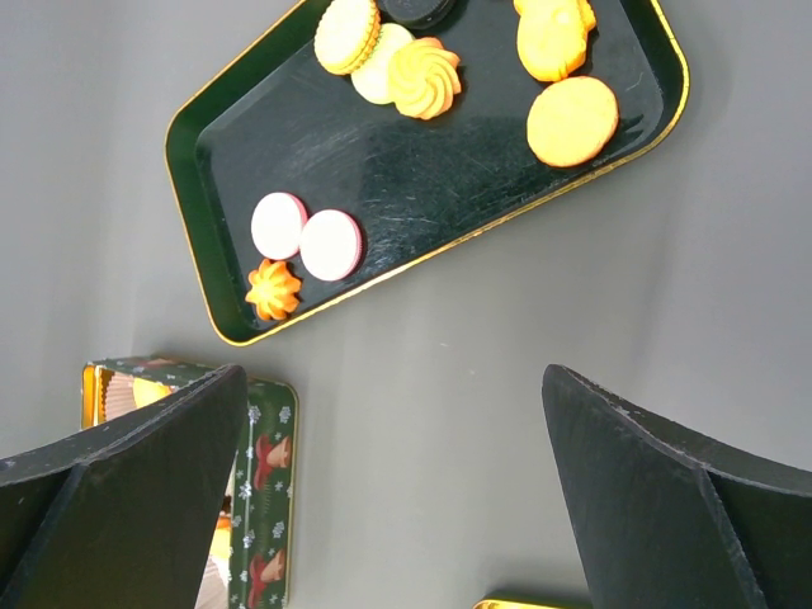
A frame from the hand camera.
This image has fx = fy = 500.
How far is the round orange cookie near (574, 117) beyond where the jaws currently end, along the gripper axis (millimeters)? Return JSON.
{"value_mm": 144}
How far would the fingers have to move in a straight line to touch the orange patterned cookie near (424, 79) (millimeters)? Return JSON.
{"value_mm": 187}
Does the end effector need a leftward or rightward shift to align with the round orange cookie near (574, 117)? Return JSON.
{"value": "right"}
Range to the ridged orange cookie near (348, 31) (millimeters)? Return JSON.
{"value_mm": 291}
